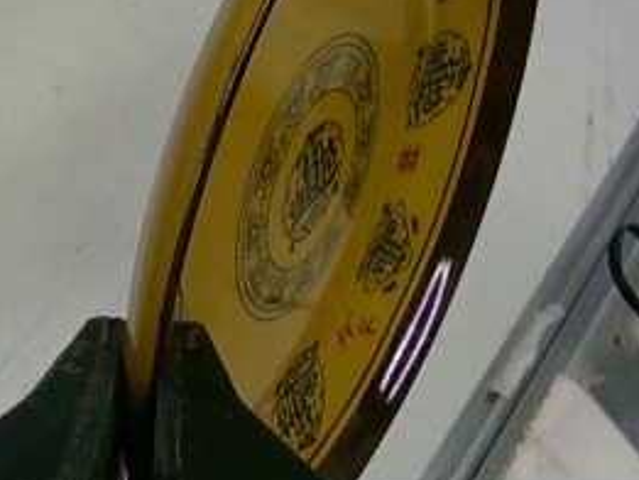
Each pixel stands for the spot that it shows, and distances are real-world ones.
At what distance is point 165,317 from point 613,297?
517mm

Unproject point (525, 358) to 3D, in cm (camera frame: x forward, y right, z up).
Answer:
(56.1, 11.4, -6.7)

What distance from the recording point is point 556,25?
61.7 centimetres

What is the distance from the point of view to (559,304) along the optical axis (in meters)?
0.58

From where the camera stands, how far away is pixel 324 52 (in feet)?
0.58

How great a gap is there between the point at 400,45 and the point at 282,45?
1.84 inches

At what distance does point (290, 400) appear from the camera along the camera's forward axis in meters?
0.20

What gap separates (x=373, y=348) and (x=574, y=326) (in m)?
0.39

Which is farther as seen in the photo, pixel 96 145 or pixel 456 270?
pixel 96 145

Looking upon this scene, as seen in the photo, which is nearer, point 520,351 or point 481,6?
point 481,6

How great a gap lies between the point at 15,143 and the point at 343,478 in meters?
0.24

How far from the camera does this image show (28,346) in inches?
15.30

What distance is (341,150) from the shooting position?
19.6 centimetres

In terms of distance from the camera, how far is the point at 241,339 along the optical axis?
180 millimetres

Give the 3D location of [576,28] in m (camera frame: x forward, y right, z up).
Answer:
(0.628, 0.159, 0.133)

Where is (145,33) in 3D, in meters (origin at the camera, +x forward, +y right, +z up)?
(0.443, -0.082, 0.097)

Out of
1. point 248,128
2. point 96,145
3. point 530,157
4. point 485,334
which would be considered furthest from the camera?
point 530,157

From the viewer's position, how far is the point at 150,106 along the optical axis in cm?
43.9

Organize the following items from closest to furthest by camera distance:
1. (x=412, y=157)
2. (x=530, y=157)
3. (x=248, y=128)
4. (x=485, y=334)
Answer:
(x=248, y=128) → (x=412, y=157) → (x=485, y=334) → (x=530, y=157)

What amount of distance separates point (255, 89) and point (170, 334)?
4.8 centimetres

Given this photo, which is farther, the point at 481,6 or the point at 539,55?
the point at 539,55

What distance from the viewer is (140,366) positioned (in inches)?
4.79
